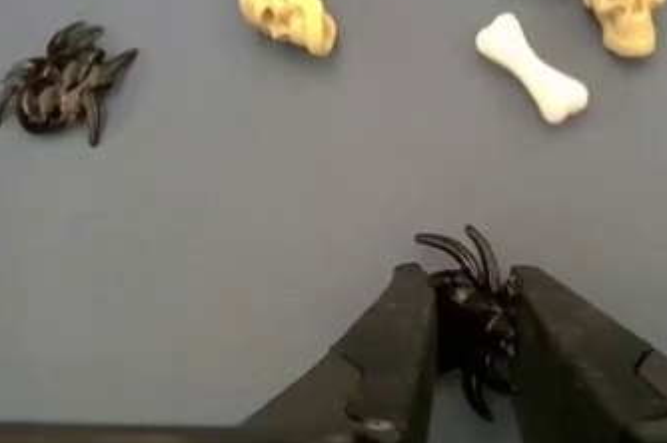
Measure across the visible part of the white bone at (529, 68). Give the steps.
Real size ~ 2.4 cm
Opposite edges: (487, 26), (573, 112)
Size in the image = sqrt((573 - 487)**2 + (112 - 26)**2) = 122 px
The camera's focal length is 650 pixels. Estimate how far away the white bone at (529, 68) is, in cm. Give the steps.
Distance = focal length * real size / size in the image = 650 * 2.4 / 122 = 12.8 cm
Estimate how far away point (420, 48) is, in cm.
13.3
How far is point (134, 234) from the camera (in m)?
0.124
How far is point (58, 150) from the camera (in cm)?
13.3
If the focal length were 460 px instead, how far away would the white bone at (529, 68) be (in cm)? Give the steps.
Distance = focal length * real size / size in the image = 460 * 2.4 / 122 = 9.0 cm
